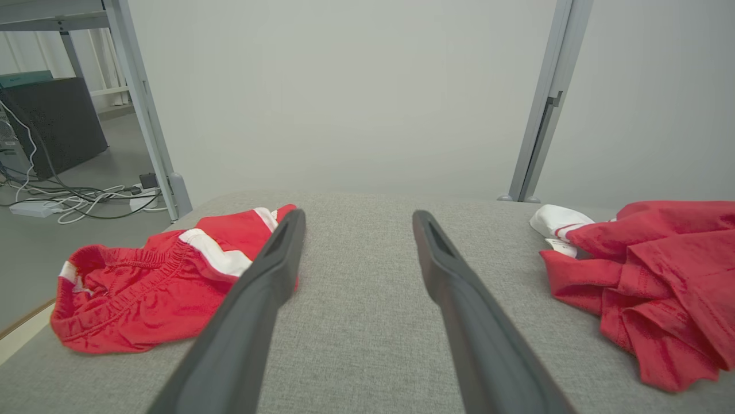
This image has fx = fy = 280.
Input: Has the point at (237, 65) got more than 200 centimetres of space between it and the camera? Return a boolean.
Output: false
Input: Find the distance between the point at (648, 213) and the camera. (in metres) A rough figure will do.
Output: approx. 0.24 metres
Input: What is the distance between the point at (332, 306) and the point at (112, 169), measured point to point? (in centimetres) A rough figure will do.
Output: approx. 185 centimetres
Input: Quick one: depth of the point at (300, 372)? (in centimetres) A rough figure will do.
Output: approx. 20 centimetres
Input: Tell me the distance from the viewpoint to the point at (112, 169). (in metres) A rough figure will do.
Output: approx. 1.48 metres
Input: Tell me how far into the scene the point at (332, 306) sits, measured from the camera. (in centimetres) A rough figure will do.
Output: approx. 25 centimetres
